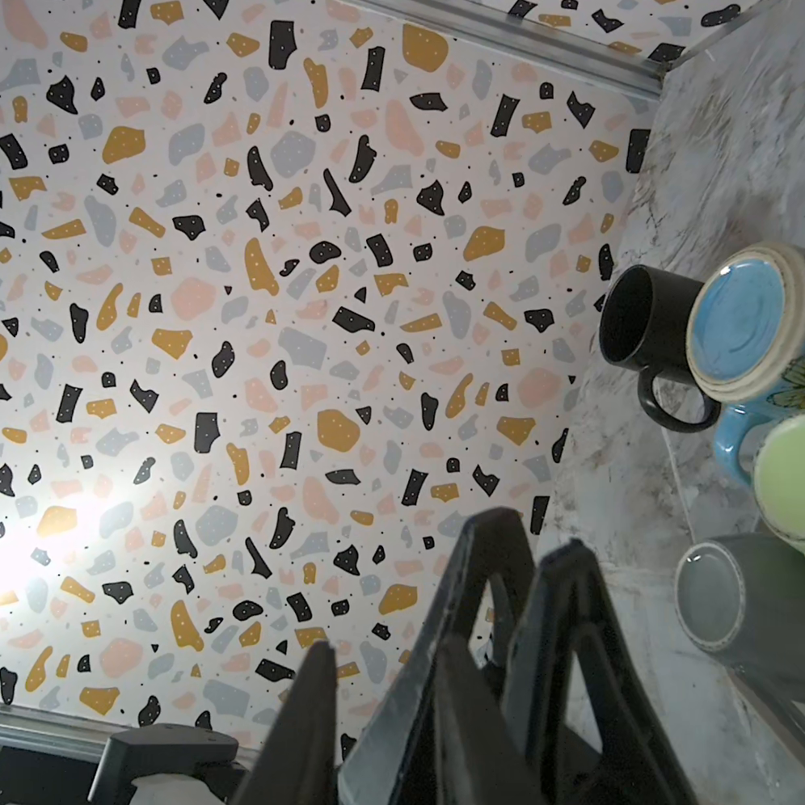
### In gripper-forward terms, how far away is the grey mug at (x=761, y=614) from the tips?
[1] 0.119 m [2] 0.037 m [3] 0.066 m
1

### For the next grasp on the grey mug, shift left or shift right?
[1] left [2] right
2

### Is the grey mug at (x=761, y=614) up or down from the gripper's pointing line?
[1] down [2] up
1

